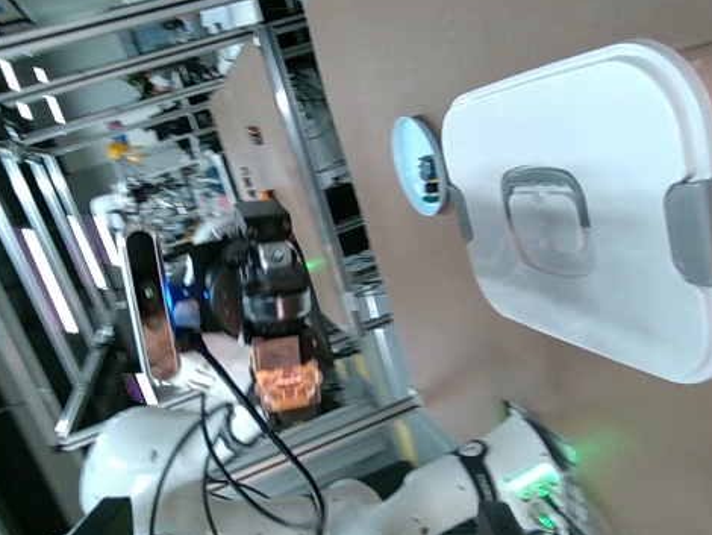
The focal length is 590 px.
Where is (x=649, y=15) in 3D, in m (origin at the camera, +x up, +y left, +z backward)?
(0.217, -0.253, -0.519)

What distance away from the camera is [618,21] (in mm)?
554

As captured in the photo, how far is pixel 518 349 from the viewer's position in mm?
967

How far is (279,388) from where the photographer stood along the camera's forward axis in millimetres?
349

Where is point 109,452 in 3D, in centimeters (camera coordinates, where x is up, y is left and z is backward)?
(-22.0, 29.3, -67.9)

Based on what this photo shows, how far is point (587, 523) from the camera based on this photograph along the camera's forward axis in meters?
0.936

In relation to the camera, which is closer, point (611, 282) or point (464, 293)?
point (611, 282)

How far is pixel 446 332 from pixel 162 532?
0.767m

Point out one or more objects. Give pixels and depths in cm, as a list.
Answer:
- held switch (281, 367): 35.1 cm

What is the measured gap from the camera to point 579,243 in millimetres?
461

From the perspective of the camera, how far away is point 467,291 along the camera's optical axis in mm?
1082

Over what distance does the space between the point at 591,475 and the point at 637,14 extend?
0.648 m

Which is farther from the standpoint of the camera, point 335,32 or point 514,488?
point 335,32

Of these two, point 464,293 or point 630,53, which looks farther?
point 464,293

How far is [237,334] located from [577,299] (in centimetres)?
28.7

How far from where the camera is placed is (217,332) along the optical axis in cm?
37.6

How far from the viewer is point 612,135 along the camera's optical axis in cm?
39.0

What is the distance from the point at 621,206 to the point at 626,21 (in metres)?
0.240
